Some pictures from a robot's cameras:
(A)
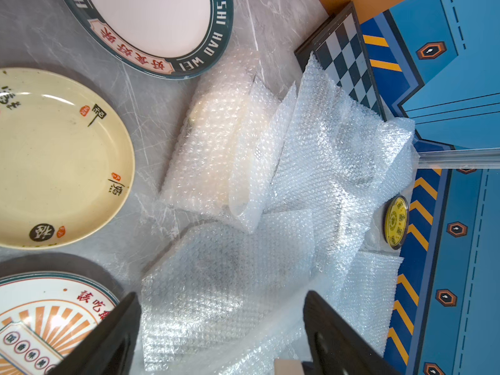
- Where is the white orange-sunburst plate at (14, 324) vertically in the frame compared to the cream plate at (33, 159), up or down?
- down
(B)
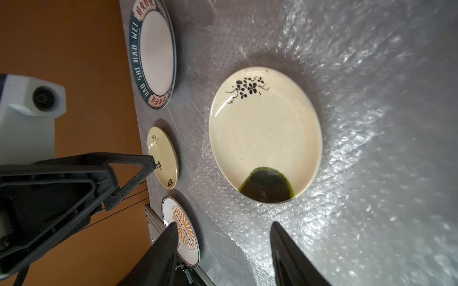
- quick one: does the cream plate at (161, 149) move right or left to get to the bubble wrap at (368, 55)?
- right
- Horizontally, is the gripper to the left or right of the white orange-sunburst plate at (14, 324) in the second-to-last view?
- right
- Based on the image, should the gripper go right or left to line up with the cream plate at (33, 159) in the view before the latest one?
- left
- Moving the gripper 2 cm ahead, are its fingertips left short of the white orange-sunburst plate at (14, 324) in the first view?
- yep
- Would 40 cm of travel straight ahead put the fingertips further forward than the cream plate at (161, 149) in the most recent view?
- yep
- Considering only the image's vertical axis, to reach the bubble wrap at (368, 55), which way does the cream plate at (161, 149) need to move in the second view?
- up
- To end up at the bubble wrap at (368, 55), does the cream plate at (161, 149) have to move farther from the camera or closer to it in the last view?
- closer
